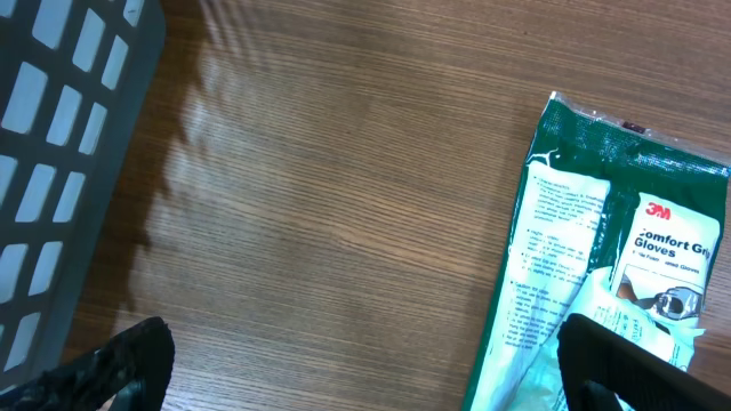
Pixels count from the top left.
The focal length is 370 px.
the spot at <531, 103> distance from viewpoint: 0.247 m
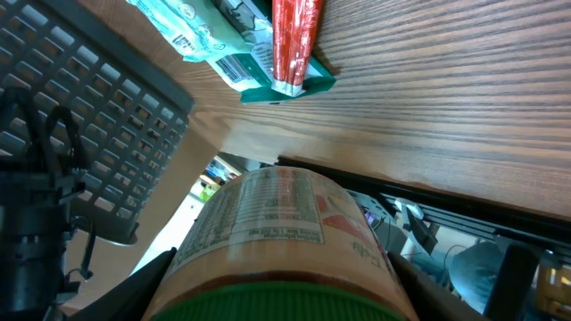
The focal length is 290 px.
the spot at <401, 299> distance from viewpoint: 0.066 m
